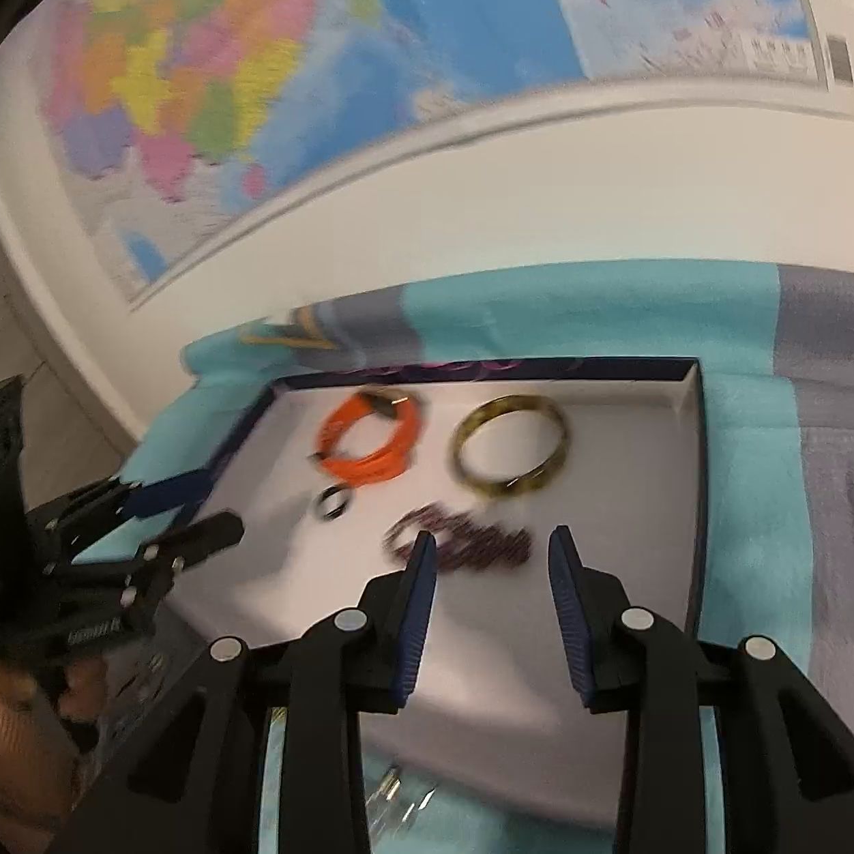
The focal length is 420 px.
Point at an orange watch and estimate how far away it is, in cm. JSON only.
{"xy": [397, 406], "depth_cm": 23.5}
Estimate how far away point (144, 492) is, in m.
0.17
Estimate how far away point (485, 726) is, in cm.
12.4
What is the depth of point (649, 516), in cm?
16.1
